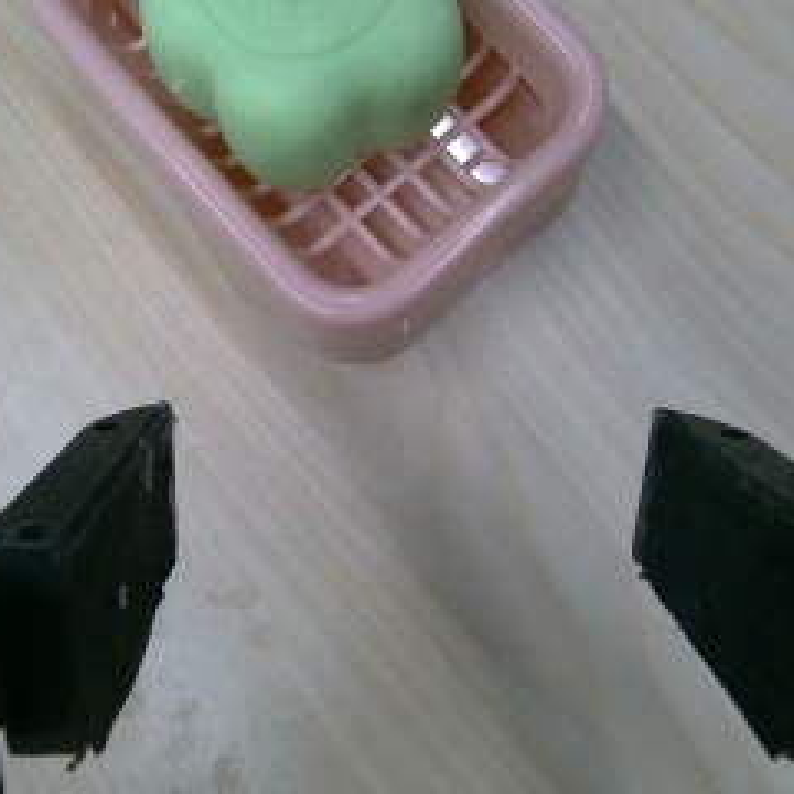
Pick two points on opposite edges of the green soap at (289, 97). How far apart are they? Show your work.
Actual size ≈ 5.7 cm
Edges: (176, 97), (454, 97)
Apparent size = 454 - 176 = 278 px
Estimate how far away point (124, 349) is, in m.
0.18
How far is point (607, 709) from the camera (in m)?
0.16
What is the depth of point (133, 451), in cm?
8.4
